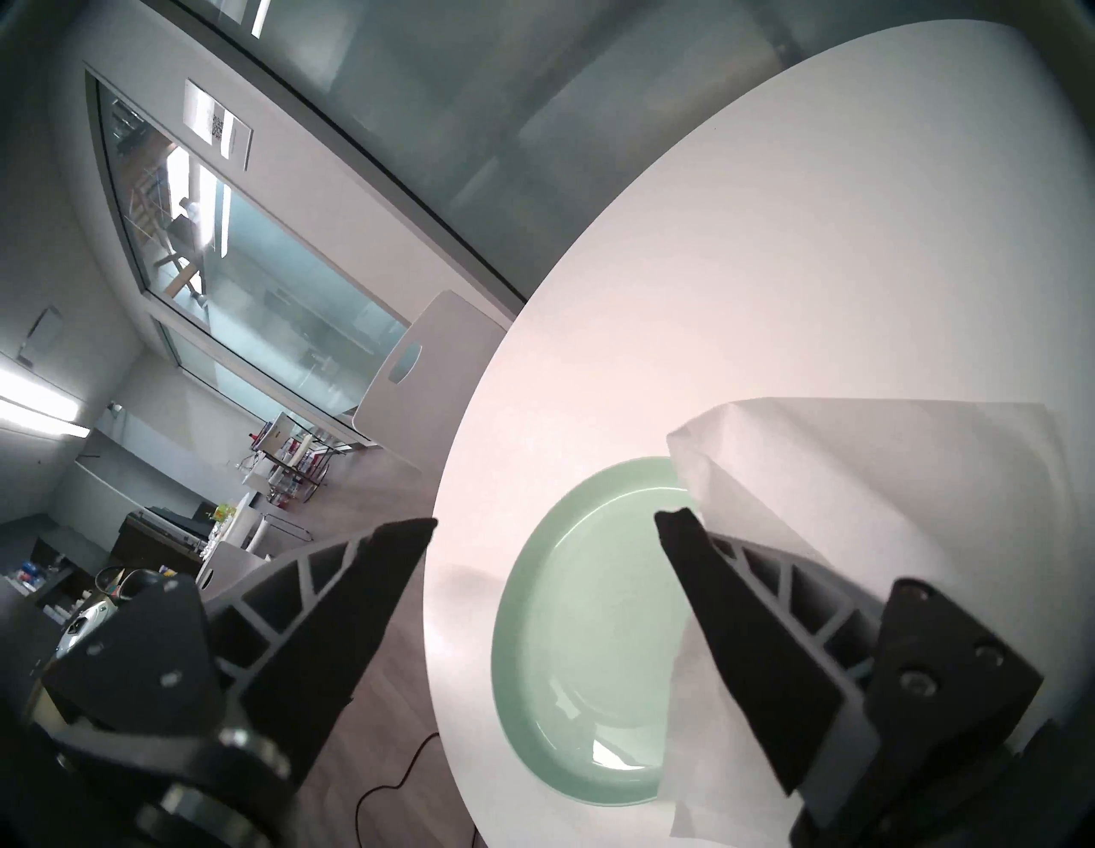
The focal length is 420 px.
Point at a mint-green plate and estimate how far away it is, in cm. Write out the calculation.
Location: (590, 650)
Edge pixels: (561, 793), (620, 464)
Size in pixels = √((620 − 561)² + (793 − 464)²) = 334 px
Physical size ≈ 18.7 cm
Depth = focal length × physical size ÷ size in pixels = 420 × 18.7 ÷ 334 = 23.5 cm
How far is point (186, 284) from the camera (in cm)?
261.4
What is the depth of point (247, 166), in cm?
115.9
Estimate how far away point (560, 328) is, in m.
0.541
